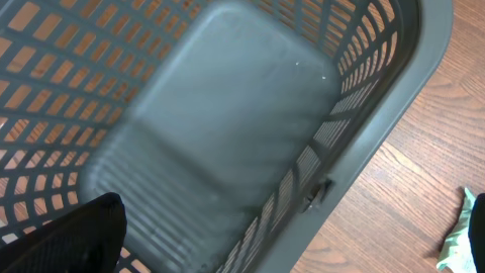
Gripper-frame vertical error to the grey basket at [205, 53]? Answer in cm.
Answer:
Down 8.0 cm.
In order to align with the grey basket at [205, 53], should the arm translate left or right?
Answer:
Left.
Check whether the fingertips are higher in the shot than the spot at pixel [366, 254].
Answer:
Yes.
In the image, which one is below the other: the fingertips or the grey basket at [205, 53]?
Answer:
The fingertips.
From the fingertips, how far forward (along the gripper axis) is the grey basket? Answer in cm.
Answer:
38.1 cm.
